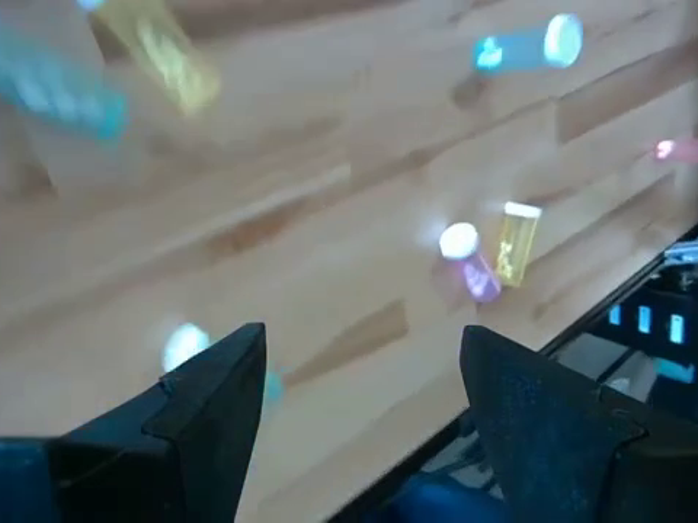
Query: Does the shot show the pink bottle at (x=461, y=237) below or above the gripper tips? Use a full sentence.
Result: The pink bottle at (x=461, y=237) appears above the gripper tips in the shot.
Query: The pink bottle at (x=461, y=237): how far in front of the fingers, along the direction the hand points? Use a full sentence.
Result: Measured along the approach axis, the fingertips are short of the pink bottle at (x=461, y=237) by 22.2 cm.
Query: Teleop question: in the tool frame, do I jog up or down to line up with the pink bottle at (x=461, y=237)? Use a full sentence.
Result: In the gripper's frame, pointing straight at the pink bottle at (x=461, y=237) requires the gripper to move down.
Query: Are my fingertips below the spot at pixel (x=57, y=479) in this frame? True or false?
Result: False.
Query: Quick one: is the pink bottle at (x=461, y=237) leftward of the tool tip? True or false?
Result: False
